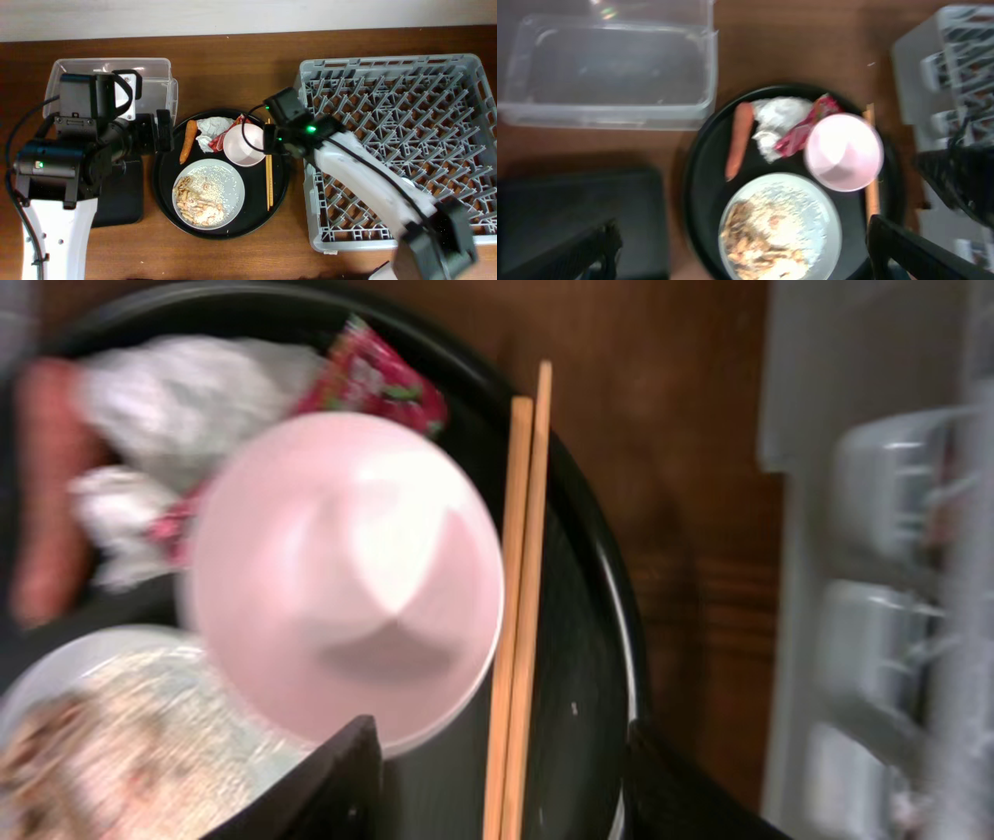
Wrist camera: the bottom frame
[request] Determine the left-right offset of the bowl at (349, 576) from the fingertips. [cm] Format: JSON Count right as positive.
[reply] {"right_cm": -6.4}
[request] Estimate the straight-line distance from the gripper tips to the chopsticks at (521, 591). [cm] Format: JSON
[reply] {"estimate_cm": 9.5}
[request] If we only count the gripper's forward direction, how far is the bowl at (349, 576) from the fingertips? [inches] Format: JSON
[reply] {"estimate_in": 5.0}
